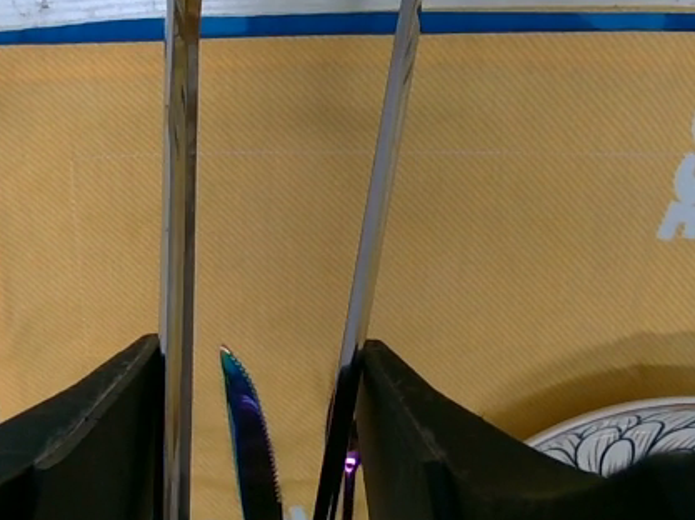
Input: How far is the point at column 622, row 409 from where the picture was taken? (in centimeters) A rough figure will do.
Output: 27 centimeters
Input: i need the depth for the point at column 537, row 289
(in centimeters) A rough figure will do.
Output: 28 centimeters
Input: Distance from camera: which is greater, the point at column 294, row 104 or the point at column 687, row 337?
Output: the point at column 687, row 337
